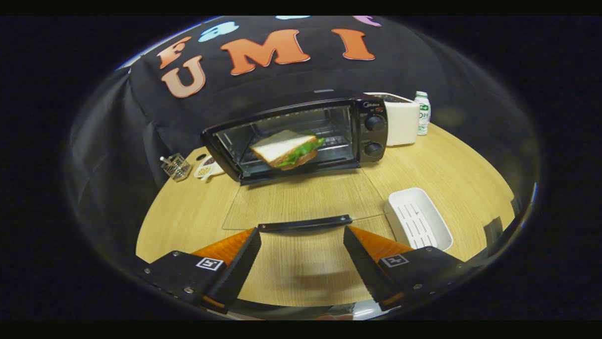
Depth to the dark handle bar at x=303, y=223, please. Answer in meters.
About 0.244 m.
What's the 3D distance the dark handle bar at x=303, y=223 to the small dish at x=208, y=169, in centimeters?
About 44.1 cm apart.
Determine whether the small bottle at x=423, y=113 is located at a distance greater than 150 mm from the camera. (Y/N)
Y
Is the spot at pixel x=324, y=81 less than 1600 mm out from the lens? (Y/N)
Y
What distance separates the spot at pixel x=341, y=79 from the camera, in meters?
Maybe 0.642 m.
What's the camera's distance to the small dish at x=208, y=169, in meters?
It's about 0.513 m away.
